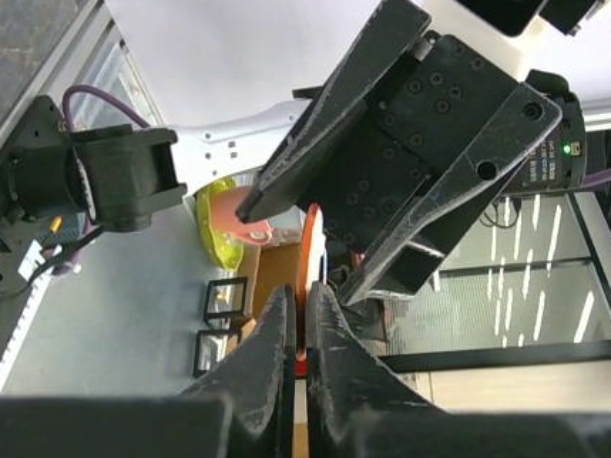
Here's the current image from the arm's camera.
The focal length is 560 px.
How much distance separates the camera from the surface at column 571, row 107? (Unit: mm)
291 millimeters
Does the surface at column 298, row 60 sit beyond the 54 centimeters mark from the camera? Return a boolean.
True
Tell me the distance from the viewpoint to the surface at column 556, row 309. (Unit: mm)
3885 millimeters
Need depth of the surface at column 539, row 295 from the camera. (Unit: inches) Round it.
157 inches
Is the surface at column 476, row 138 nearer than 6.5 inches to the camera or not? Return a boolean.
False
